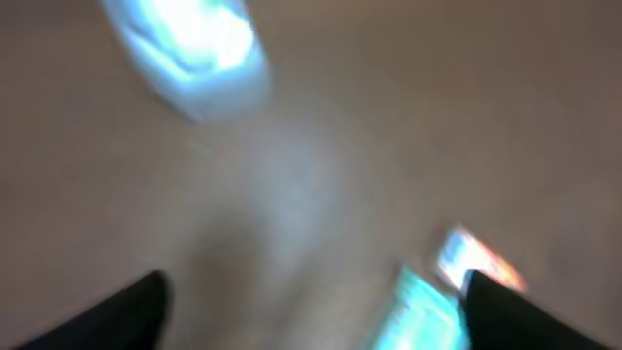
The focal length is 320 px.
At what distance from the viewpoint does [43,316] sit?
0.26 meters

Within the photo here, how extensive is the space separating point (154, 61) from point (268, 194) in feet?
0.59

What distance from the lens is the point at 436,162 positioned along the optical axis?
35.3 cm

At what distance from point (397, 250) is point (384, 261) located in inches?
0.70

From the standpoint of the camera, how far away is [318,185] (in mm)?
325

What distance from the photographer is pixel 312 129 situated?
335 mm

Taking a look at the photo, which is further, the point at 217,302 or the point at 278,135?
the point at 278,135

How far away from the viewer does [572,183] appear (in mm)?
379

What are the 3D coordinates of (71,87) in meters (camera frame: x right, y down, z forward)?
(-0.233, -0.086, 0.302)

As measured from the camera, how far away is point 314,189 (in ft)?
1.06

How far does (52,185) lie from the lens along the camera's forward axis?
11.16 inches

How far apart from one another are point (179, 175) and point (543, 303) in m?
0.41

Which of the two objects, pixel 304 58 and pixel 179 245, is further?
pixel 304 58

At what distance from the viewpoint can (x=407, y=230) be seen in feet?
1.09

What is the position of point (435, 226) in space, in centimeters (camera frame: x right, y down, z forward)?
(13.3, 5.4, 33.9)

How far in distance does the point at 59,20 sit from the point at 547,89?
1.841 feet

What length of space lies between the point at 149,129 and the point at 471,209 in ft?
1.15

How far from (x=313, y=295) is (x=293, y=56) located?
0.25 metres

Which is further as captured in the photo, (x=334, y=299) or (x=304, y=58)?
(x=304, y=58)

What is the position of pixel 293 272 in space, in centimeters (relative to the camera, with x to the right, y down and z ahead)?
(-1.7, 9.4, 30.5)

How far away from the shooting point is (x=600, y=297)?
0.35 meters
